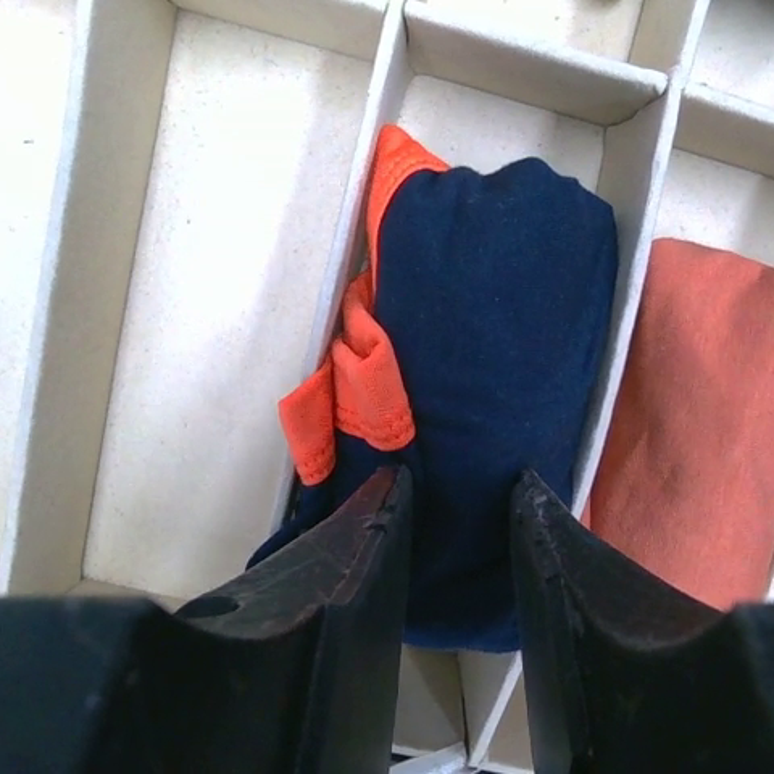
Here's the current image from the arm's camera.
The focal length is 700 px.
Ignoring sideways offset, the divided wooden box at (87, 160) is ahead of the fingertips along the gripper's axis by 50 mm.
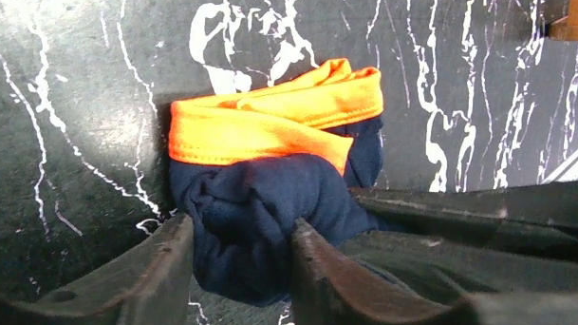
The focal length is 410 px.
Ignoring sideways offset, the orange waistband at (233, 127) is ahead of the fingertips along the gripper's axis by 19 mm.
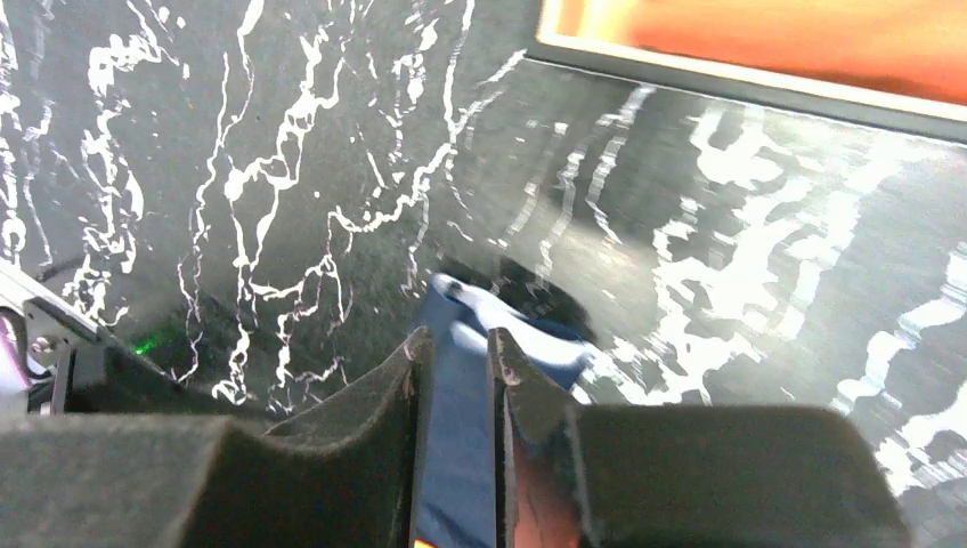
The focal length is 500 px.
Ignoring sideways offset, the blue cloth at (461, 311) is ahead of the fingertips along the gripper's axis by 64 mm.
